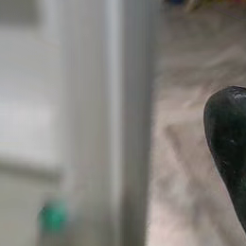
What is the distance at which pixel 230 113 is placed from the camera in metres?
0.097

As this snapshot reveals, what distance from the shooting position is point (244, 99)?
0.097 metres

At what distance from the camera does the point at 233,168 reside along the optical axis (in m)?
0.098

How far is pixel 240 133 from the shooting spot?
91 millimetres
